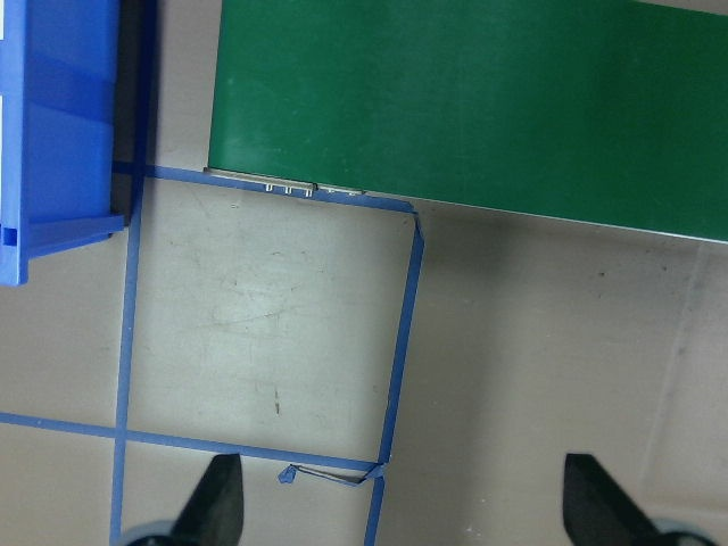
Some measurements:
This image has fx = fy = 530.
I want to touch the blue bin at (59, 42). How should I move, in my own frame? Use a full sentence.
Expressed in the hand's own frame, the displacement to the blue bin at (59, 42) is 212 millimeters left, 186 millimeters up and 199 millimeters forward.
